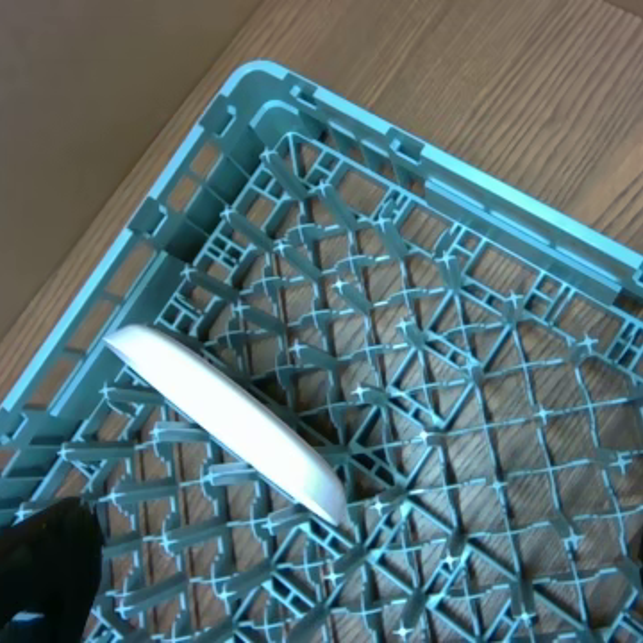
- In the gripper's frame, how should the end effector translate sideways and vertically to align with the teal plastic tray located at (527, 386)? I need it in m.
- right: 0.117 meters, down: 0.157 meters
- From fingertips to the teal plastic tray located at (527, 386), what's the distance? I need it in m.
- approx 0.363 meters
